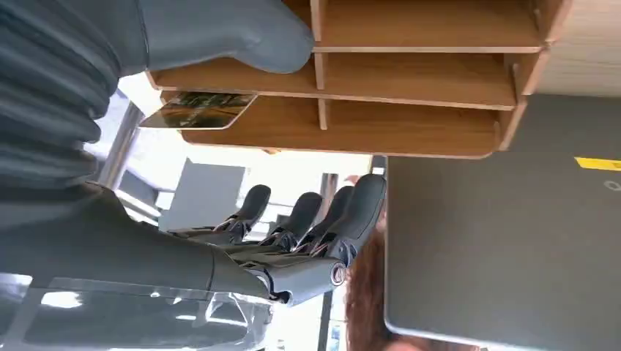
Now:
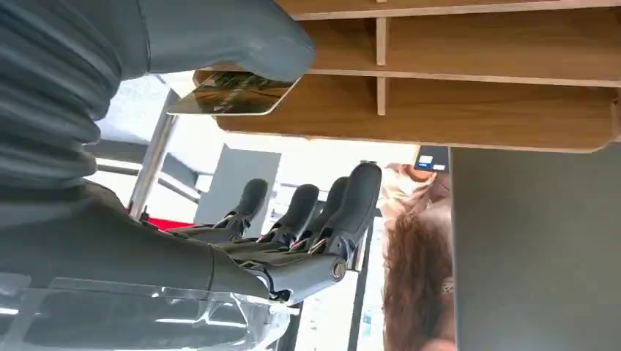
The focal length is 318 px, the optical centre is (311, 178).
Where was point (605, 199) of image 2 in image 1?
[503, 197]
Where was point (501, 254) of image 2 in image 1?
[423, 242]
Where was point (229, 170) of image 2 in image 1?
[193, 185]
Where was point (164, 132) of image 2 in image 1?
[123, 148]
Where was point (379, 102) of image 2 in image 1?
[321, 119]
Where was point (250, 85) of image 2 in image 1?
[212, 103]
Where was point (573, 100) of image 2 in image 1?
[470, 118]
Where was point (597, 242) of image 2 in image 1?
[495, 230]
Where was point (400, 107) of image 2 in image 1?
[337, 124]
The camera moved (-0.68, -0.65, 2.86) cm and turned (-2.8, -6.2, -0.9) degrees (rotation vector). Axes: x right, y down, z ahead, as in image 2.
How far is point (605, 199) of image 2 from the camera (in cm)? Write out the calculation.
Same point in image 1: (503, 197)
Lens distortion: small
Without the rotation = (503, 197) rotated by (2.8, 6.2, 0.9) degrees = (553, 186)
Disparity in x = 553 − 605 = -52 px
Pixels from centre = 553 − 311 = 242 px
Depth = (focal length × move right − pixels from centre × move ahead) / disparity = (318 × (-0.68) − 242 × 2.86) / (-52) = (-216.24 − 692.12) / (-52) = -908.36 / (-52) = 17.5 cm
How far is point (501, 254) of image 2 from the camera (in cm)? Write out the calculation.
Same point in image 1: (423, 242)
Lens distortion: small
Without the rotation = (423, 242) rotated by (2.8, 6.2, 0.9) degrees = (461, 231)
Disparity in x = 461 − 501 = -40 px
Pixels from centre = 461 − 311 = 150 px
Depth = (focal length × move right − pixels from centre × move ahead) / disparity = (318 × (-0.68) − 150 × 2.86) / (-40) = (-216.24 − 429) / (-40) = -645.24 / (-40) = 16.1 cm
